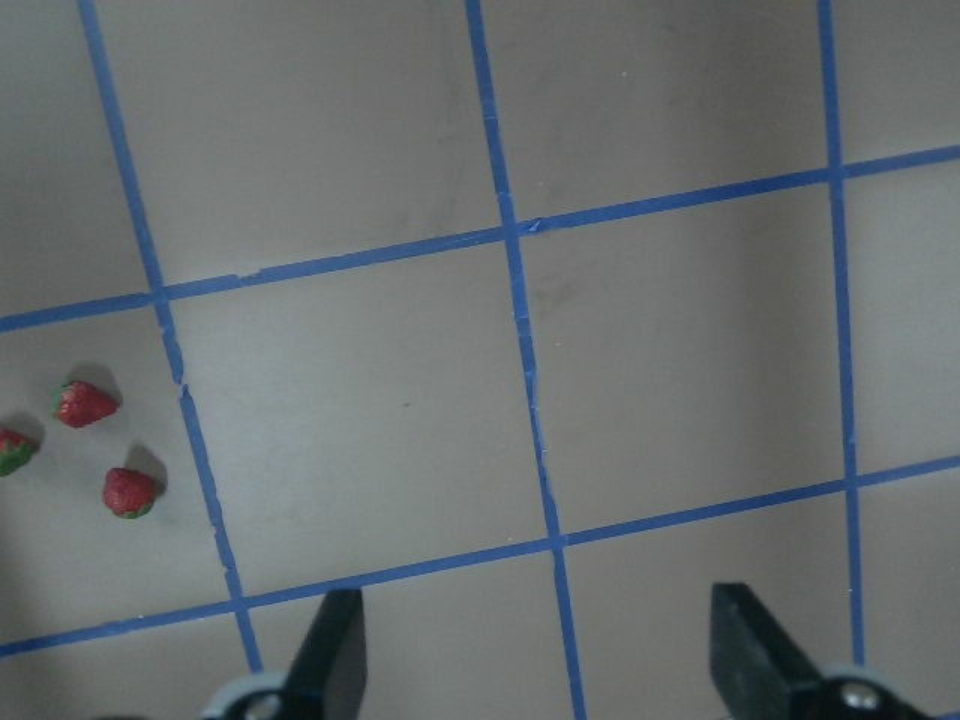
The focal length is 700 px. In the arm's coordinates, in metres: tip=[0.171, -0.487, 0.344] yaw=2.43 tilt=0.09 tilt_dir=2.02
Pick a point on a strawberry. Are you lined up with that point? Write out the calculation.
Strawberry: pixel (81, 404)
Spot straight below the gripper: (464, 375)
Offset right in the image ≈ -0.256 m
Offset up in the image ≈ -0.007 m
Image right, in the arm's axes = (cos(yaw), sin(yaw)) = (cos(2.43), sin(2.43)) = (-0.757, 0.653)
Image up, in the arm's axes = (-sin(yaw), cos(yaw)) = (-0.653, -0.757)
Move = offset right × image right + offset up × image up = -0.256 × (-0.757, 0.653) + (-0.007) × (-0.653, -0.757) = (0.198, -0.162) m
Goal = tip + move = (0.171, -0.487) + (0.198, -0.162) = (0.369, -0.649) m
Length of the move = √(0.198² + (-0.162)²) = 0.256 m
Lined up (within 0.02 m)? 0.256 ≥ 0.02, so no
